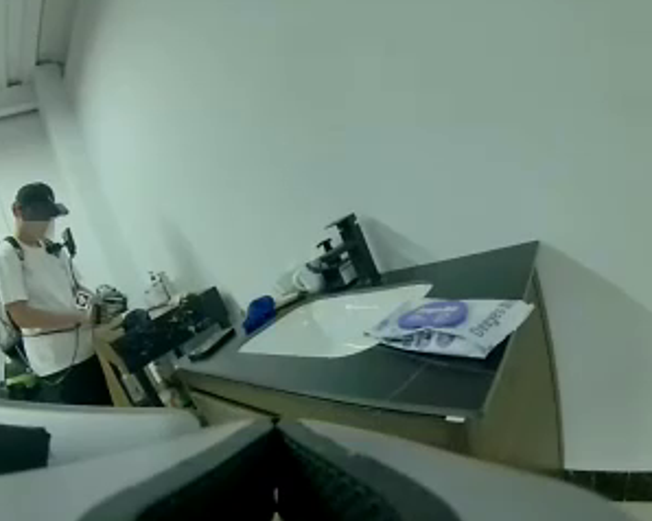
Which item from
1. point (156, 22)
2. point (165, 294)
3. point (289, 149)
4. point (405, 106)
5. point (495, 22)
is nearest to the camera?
point (495, 22)

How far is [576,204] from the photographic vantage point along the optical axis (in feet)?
1.79

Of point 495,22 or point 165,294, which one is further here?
point 165,294

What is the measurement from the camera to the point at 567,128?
1.660ft

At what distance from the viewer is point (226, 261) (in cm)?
128.6

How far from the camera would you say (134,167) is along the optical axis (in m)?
1.52

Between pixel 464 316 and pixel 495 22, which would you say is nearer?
pixel 464 316

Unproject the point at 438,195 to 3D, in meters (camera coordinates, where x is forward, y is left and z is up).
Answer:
(0.704, -0.245, 0.139)

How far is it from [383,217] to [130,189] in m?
1.54

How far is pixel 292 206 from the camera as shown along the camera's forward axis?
0.97 metres

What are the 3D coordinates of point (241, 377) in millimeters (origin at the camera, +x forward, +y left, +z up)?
(573, 151, -217)

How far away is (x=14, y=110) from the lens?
5.840 ft

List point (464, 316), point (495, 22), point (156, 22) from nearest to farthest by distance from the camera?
1. point (464, 316)
2. point (495, 22)
3. point (156, 22)

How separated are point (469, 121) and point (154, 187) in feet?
4.61

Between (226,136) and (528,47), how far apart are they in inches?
34.50

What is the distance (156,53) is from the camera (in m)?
1.09

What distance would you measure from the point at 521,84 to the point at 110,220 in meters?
2.39

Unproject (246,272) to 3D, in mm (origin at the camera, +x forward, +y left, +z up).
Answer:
(1229, 303, -46)

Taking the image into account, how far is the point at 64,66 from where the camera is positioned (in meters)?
1.81

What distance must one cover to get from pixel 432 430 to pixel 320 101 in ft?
2.44

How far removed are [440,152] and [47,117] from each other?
268.2cm

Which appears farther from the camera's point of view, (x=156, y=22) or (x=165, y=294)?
(x=165, y=294)

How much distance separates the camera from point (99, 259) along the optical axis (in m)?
2.02
